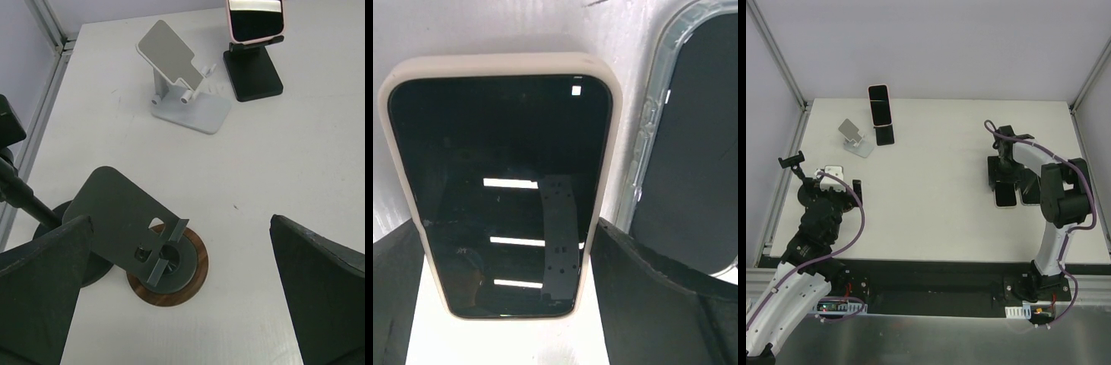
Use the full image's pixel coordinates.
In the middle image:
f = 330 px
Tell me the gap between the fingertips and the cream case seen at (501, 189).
Around 35 millimetres, I'd say.

